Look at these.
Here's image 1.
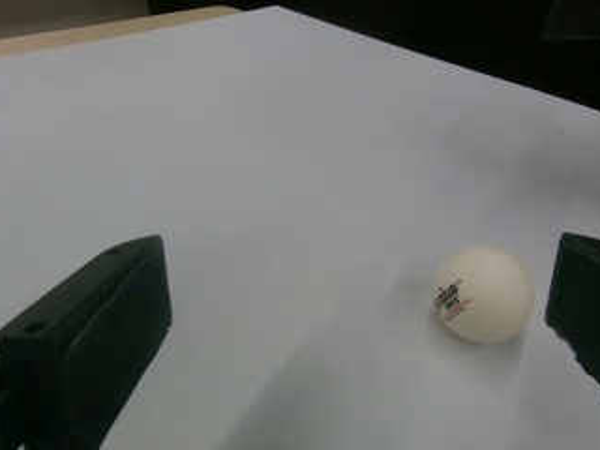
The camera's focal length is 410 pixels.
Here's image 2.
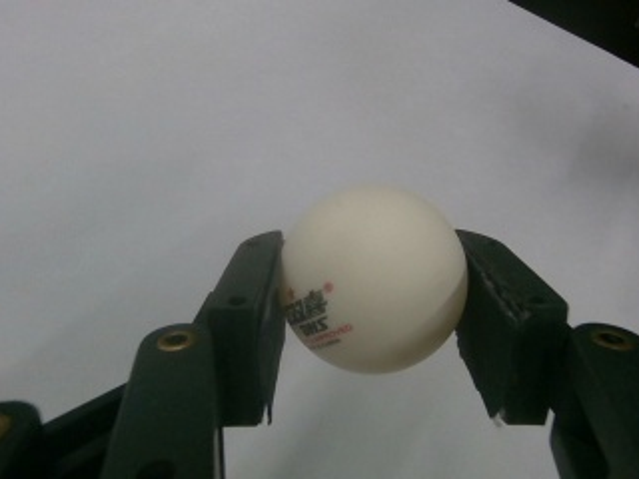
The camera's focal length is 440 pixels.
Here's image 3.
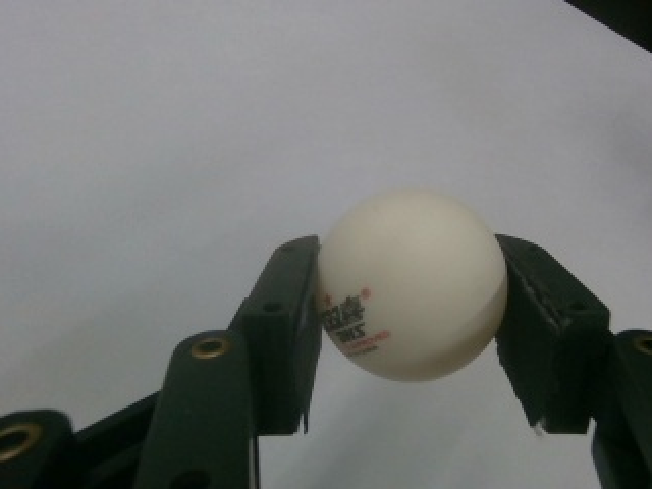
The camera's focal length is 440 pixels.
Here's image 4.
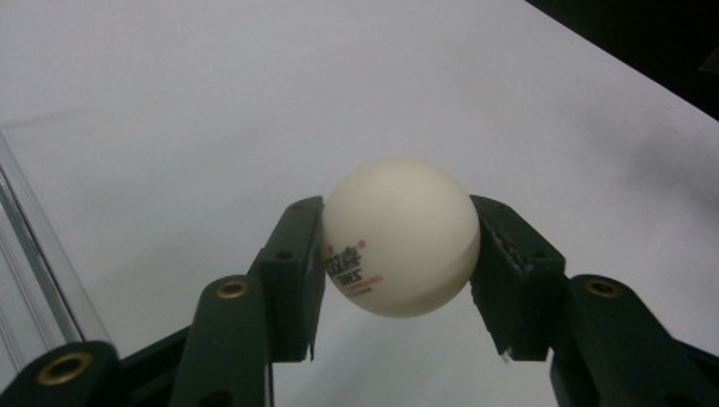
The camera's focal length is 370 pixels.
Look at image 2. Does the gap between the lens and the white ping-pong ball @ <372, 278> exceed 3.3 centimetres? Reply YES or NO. YES.
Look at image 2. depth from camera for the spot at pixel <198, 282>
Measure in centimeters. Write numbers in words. Nineteen centimetres.
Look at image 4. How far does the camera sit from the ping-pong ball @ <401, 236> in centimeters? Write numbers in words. Seven centimetres.
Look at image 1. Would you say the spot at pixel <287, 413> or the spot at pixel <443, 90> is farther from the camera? The spot at pixel <443, 90>.
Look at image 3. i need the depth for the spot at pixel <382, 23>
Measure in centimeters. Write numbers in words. Thirty-five centimetres.
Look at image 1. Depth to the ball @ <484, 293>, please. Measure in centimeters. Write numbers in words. Fifteen centimetres.
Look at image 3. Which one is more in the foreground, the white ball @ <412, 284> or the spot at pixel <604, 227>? The white ball @ <412, 284>.
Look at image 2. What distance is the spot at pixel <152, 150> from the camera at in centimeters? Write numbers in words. Twenty-two centimetres.
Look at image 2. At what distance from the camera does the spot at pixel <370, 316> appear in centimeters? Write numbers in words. Seven centimetres.
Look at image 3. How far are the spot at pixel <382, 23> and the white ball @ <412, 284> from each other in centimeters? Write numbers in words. Thirty-three centimetres.
